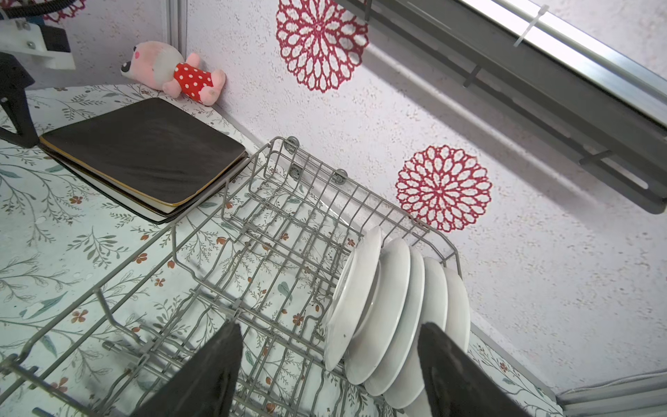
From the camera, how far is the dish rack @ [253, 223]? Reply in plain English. From where the picture was taken, the dish rack @ [253, 223] is about 16.9 inches away.
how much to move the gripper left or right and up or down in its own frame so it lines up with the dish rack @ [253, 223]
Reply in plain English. To line the gripper up with the dish rack @ [253, 223] in its own frame, it should move 5.5 inches to the left and 5.5 inches down.
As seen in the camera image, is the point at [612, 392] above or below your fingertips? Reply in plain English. The point at [612, 392] appears below the fingertips in the camera image.
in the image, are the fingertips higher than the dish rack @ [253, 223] No.
